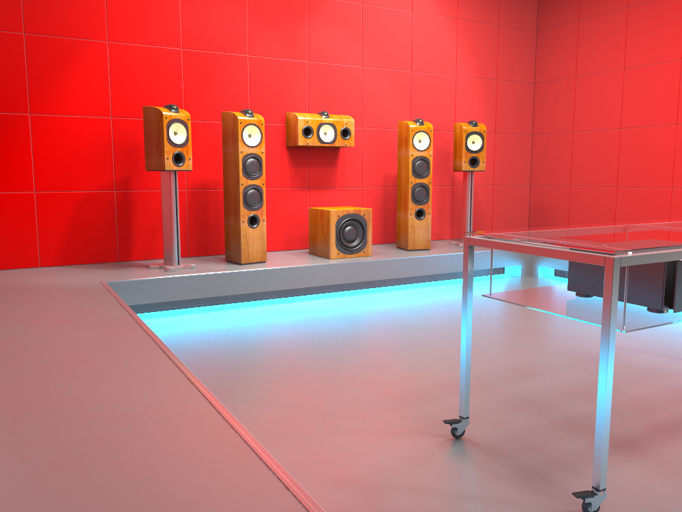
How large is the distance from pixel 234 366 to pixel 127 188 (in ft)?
6.70

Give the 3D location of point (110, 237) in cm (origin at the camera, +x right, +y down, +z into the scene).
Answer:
(-161, -13, 423)

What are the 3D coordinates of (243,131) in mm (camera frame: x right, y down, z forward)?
(-648, -829, 4029)

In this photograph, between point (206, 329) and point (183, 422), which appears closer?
point (183, 422)

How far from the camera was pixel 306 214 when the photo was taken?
4949 mm

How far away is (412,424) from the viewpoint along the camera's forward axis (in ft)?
6.98

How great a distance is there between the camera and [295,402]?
2334 millimetres

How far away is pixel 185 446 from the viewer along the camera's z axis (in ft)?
4.61

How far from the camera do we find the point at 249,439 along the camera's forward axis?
1.43 m

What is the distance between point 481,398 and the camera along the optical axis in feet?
7.80

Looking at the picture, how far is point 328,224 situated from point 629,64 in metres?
2.96

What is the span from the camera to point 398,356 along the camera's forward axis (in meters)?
2.92

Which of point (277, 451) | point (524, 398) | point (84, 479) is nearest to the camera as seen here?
point (84, 479)

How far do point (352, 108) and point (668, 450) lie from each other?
374 centimetres

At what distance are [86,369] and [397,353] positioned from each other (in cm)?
150

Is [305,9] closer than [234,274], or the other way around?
[234,274]

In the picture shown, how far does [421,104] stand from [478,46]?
2.78 ft

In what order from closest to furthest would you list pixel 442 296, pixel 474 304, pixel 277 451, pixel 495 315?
pixel 277 451 < pixel 495 315 < pixel 474 304 < pixel 442 296

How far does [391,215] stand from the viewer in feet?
17.6

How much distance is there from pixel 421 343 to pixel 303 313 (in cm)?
93

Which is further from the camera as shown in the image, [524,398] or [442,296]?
[442,296]

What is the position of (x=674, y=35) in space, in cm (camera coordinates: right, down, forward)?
(262, -172, 474)

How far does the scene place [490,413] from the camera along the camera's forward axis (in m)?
2.23
